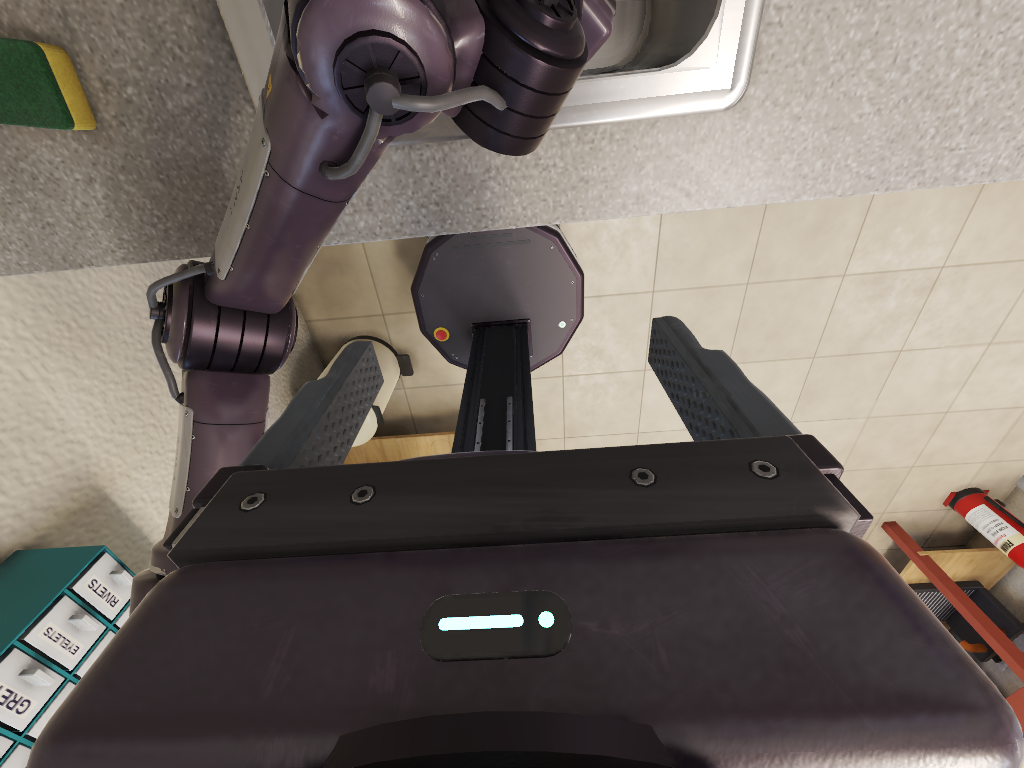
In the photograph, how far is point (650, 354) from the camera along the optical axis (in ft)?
0.52

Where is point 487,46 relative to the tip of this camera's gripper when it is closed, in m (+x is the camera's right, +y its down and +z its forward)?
(-0.012, -0.148, 0.028)

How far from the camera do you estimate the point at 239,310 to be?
33.2 cm

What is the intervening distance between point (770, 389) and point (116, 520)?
6.774ft

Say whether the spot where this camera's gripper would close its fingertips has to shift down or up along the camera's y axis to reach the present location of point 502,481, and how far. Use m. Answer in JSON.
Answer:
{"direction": "down", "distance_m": 0.031}

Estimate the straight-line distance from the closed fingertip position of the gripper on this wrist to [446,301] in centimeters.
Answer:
106.0

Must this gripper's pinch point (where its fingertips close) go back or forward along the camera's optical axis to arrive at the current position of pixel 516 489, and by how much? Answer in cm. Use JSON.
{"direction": "back", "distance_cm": 9.3}

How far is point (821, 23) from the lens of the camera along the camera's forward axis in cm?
35.4

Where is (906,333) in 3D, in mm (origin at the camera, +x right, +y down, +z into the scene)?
(1504, -193, 1520)

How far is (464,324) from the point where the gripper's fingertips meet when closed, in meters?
1.08

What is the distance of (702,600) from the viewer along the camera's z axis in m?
0.05

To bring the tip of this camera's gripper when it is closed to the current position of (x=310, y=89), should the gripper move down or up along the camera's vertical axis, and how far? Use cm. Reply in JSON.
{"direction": "up", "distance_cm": 12.1}

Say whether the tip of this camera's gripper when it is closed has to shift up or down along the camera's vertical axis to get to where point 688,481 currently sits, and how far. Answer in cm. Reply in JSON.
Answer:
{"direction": "down", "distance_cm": 3.0}

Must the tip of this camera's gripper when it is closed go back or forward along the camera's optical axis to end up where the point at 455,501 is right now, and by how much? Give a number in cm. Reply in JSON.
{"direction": "back", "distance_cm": 9.4}

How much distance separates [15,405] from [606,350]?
1497 millimetres

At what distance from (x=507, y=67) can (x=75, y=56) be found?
0.46 metres

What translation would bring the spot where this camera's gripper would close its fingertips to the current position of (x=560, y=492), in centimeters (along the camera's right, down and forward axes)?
(0.8, 3.2, -9.4)

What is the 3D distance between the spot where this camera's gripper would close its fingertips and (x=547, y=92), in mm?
147

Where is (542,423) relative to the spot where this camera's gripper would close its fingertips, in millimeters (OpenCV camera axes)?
(135, 188, 1597)

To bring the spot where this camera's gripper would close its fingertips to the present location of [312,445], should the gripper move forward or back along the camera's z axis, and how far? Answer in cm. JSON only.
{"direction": "back", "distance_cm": 5.1}
